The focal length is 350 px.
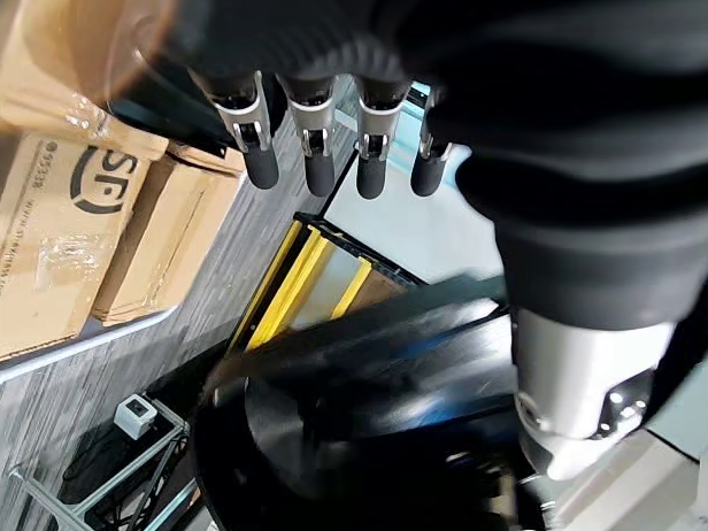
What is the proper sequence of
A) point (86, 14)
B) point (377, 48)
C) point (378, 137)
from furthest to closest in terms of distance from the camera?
1. point (86, 14)
2. point (378, 137)
3. point (377, 48)

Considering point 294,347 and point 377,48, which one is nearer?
point 377,48

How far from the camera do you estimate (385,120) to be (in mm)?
128

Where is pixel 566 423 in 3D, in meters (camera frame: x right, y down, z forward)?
(0.058, 0.043, 0.093)

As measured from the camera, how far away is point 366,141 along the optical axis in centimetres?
14.5

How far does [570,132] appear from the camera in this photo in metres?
0.049

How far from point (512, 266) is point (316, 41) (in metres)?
0.059

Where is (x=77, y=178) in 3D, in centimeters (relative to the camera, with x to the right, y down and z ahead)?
(-25.3, -7.9, 32.8)

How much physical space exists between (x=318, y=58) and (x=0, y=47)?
0.277 m

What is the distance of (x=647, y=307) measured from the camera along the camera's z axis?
5.9cm

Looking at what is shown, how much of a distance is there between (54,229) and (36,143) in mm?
91

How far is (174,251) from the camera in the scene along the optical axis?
20.62 inches

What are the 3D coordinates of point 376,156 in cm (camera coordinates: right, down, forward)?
(1.0, -4.6, 14.9)

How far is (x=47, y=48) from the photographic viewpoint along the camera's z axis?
0.796 feet

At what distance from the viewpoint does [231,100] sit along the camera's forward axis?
124 mm

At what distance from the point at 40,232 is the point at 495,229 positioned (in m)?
0.406

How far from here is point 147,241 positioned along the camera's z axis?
1.505 feet

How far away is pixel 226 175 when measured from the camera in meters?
0.535

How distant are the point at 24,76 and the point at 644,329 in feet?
1.174

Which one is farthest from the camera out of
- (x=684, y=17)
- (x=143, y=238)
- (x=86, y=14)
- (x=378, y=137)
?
(x=143, y=238)

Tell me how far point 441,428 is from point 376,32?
189 mm

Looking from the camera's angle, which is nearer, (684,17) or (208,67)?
(684,17)

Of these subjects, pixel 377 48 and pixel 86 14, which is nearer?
pixel 377 48
